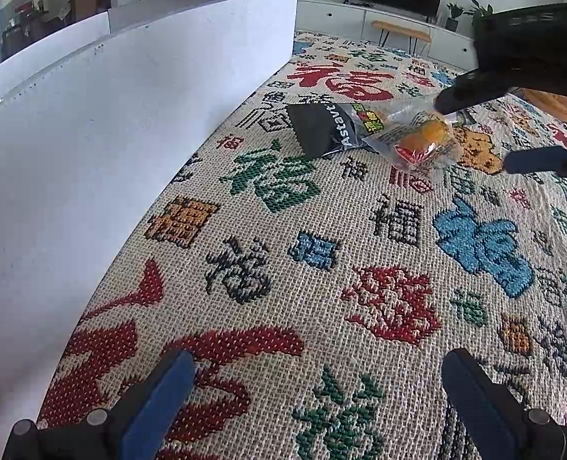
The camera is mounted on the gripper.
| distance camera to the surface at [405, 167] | 209 millimetres. |
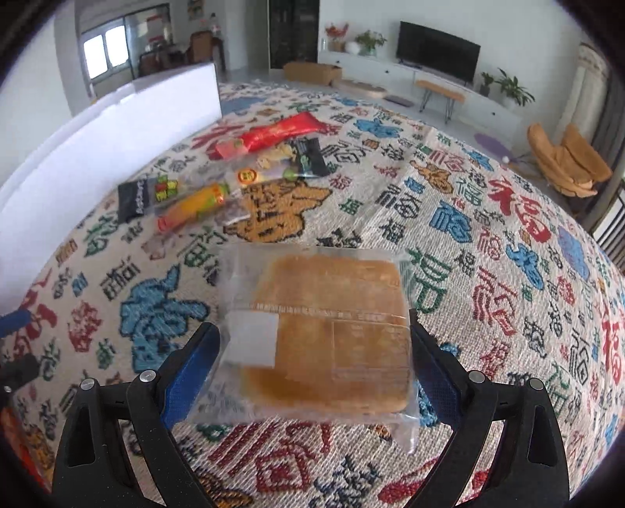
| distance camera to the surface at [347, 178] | 225 millimetres. |
